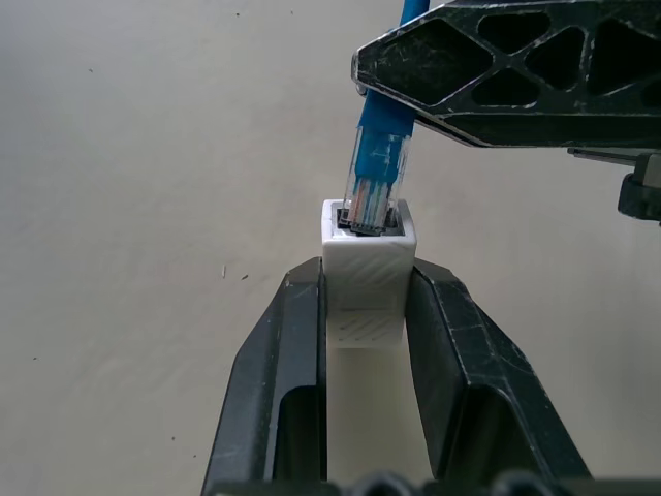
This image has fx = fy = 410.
How far from the camera would you say point (140,345) is?
Depth: 9.4 centimeters.
I need the depth offset of the white coupler near (370,278) relative to point (325,426), please.
My estimate is 2.6 centimeters.
At what distance from the camera does point (363,169) appear?
It's roughly 8.1 centimeters from the lens.
Looking at this photo, what's the depth of point (19,177)?
The depth is 9.9 centimeters.
Estimate the camera's range to point (273,224).
11.9 centimeters.
What's the depth to point (211,89)?
13.1 centimeters or so.
Tell me the distance from the viewpoint to point (62,208).
10.0 centimeters.
